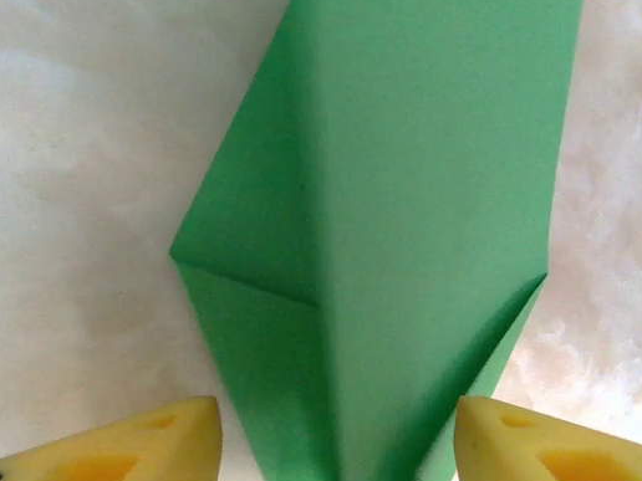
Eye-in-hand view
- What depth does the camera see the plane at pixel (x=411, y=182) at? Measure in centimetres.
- Its depth is about 10.9 cm.
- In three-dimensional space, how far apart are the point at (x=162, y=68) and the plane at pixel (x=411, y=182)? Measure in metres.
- 0.056 m
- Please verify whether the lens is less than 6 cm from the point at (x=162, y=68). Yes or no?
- No
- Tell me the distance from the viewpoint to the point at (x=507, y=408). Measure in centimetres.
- Around 8.3 cm.
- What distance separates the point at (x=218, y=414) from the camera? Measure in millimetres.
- 92 mm.
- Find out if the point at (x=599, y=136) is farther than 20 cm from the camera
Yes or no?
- No
